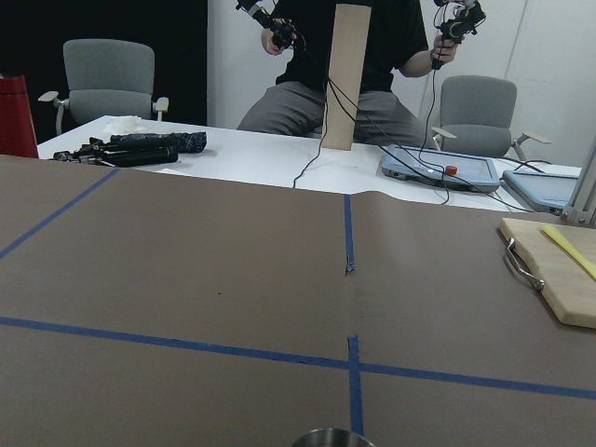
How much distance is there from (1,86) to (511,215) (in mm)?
906

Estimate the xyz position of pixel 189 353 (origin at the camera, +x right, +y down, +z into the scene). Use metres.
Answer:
(-0.098, 0.114, 0.388)

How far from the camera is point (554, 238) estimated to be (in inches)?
23.93

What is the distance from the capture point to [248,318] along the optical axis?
0.436 metres

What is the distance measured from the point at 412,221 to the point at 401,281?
0.585 ft

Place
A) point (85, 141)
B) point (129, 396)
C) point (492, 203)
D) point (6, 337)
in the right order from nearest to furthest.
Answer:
point (129, 396) → point (6, 337) → point (492, 203) → point (85, 141)

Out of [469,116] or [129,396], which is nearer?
[129,396]

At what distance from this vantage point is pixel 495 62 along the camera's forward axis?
7.868ft

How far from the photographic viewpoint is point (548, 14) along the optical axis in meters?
2.277

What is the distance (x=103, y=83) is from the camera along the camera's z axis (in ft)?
7.484

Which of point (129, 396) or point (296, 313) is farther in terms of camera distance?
point (296, 313)

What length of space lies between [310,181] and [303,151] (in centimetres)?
22.8

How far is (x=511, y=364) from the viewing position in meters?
0.410

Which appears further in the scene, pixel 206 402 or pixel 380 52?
pixel 380 52

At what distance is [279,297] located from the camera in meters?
0.472

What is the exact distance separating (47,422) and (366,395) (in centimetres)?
24.5

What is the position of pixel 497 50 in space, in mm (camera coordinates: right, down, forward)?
(1094, -962, 2372)

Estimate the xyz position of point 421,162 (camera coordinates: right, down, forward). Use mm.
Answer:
(335, -173, 1181)

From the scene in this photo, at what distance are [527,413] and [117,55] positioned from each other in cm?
242.3

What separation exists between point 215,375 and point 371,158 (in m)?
1.001

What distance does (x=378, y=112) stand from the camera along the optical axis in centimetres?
154.8

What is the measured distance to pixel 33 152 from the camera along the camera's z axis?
0.842m

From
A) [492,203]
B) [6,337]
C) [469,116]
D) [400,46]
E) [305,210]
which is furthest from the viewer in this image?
[469,116]
